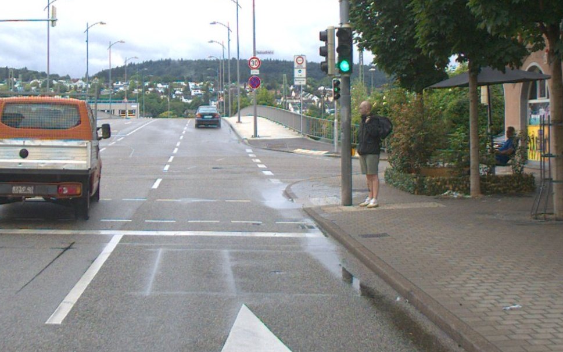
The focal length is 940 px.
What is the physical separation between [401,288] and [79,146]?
6.42m

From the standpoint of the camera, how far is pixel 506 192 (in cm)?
1887

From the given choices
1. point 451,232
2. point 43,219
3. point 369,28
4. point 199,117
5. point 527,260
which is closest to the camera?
point 527,260

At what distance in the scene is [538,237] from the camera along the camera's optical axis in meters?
11.8

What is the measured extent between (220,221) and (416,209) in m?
3.36

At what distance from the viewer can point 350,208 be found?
16600 millimetres

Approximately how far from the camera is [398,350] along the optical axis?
264 inches

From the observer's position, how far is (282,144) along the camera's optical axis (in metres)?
42.9

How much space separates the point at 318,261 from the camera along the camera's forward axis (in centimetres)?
1093

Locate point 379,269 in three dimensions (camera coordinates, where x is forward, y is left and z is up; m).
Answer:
(10.20, -1.04, -0.95)

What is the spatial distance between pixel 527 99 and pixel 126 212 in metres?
15.4

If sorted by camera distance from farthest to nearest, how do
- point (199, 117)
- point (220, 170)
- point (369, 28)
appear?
1. point (199, 117)
2. point (220, 170)
3. point (369, 28)

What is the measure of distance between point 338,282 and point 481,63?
31.6 feet

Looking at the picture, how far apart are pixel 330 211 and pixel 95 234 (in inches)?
184

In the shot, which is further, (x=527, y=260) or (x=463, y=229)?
(x=463, y=229)

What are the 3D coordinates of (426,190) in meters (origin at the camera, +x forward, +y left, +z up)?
(19.09, -2.91, -0.27)

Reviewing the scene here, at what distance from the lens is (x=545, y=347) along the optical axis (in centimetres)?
639

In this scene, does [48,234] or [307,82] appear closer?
[48,234]

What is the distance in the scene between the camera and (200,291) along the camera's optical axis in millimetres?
8739

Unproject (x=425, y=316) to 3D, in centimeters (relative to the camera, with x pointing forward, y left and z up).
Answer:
(776, -116, -108)

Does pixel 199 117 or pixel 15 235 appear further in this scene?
pixel 199 117

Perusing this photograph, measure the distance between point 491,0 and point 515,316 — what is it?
24.3ft

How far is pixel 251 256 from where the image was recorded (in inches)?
444
